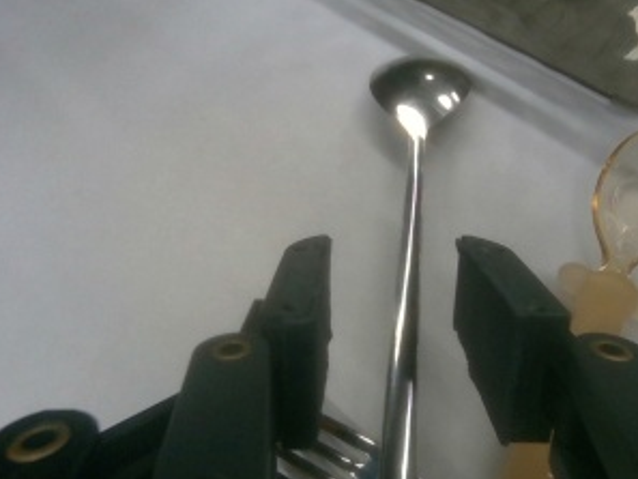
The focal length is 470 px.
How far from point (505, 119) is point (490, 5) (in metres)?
0.043

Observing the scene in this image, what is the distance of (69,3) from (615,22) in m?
0.249

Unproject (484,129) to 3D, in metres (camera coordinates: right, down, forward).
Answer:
(0.060, -0.040, 0.165)

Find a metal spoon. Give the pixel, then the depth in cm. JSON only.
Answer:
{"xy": [411, 250], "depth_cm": 14.9}

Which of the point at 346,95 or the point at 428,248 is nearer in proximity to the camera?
the point at 428,248

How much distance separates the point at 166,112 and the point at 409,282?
0.126m

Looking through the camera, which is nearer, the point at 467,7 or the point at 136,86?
the point at 467,7

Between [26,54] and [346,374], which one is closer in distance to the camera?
[346,374]

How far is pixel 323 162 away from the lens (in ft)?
0.568

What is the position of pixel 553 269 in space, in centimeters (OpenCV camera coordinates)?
(7.3, 0.9, 14.0)

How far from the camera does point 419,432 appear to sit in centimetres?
12.9

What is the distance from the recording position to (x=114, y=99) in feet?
0.685

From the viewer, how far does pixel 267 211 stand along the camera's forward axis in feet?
0.554

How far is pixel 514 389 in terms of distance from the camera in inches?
2.82

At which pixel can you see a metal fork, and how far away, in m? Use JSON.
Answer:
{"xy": [312, 460], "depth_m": 0.130}

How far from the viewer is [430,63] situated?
0.575ft

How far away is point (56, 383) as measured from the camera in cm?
15.7

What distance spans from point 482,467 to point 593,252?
0.239 ft

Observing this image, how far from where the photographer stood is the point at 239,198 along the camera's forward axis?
0.570 ft
